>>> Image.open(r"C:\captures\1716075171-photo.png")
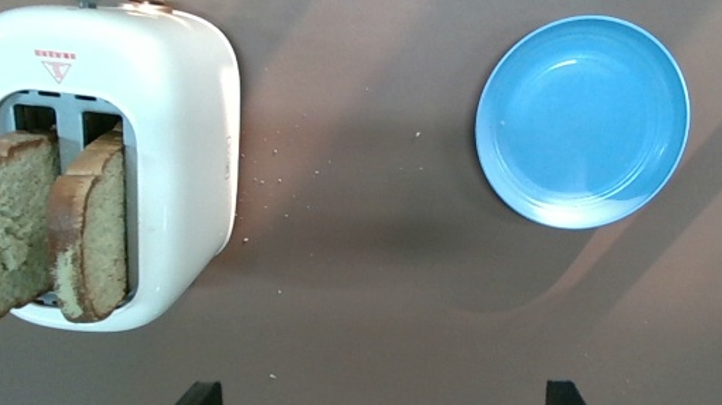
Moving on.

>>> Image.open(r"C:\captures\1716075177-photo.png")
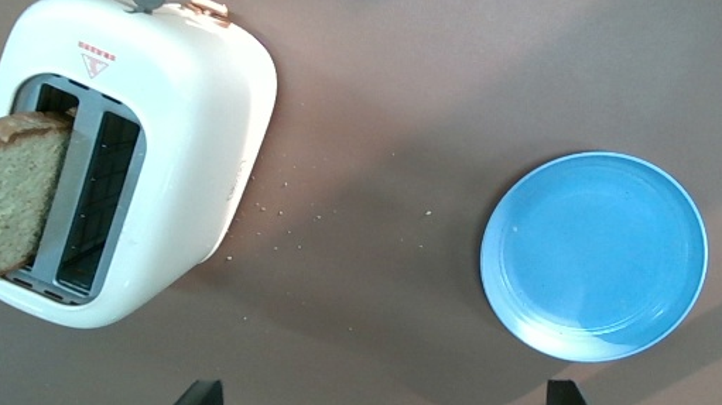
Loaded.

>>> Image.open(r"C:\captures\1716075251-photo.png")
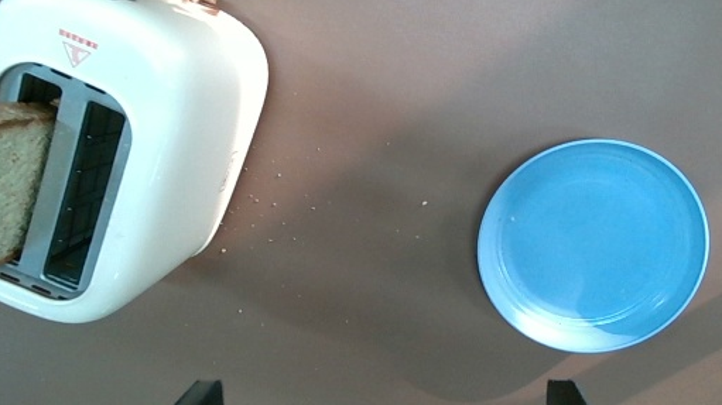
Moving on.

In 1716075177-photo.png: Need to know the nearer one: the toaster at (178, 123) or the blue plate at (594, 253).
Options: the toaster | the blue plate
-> the toaster
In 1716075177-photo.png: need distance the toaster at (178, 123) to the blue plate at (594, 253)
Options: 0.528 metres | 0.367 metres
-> 0.367 metres
